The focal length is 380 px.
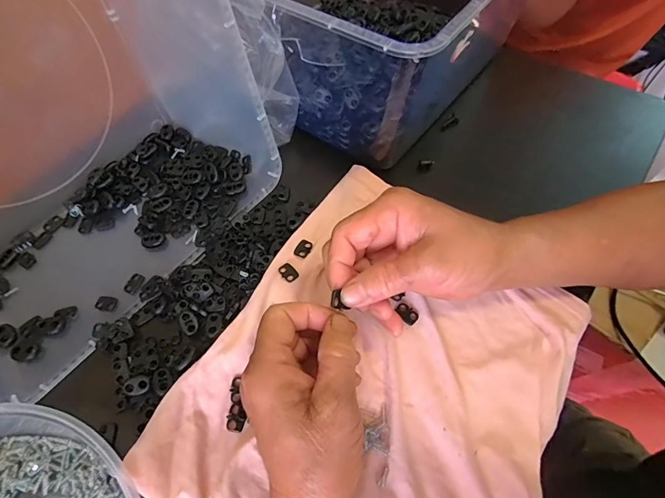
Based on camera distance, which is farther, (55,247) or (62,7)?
(55,247)

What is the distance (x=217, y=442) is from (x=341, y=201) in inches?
8.68

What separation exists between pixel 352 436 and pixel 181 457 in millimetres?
130

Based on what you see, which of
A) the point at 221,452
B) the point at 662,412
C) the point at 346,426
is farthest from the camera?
the point at 662,412

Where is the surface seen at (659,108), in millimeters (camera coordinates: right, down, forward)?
(347, -151, 439)

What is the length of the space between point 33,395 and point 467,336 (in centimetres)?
33.0

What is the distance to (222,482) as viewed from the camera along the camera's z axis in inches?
9.47

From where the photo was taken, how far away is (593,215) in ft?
0.904

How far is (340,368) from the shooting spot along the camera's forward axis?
0.662ft

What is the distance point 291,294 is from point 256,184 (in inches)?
4.81

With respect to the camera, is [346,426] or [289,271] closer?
[346,426]

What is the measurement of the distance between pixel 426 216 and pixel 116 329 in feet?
0.819

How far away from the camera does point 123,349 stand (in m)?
0.291

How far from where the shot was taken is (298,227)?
348 mm

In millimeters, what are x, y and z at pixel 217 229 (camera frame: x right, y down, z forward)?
(-106, -17, 341)

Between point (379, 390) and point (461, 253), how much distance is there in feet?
0.394

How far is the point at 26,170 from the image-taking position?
1.064 feet

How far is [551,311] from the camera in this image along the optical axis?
0.312 m

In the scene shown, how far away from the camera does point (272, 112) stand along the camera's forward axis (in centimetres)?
37.9

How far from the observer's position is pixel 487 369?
0.942 feet

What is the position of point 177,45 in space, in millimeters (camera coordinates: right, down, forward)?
(-133, -173, 316)

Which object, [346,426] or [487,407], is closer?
[346,426]

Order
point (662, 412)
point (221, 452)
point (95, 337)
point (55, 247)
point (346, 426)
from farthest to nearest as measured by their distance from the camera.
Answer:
point (662, 412), point (55, 247), point (95, 337), point (221, 452), point (346, 426)
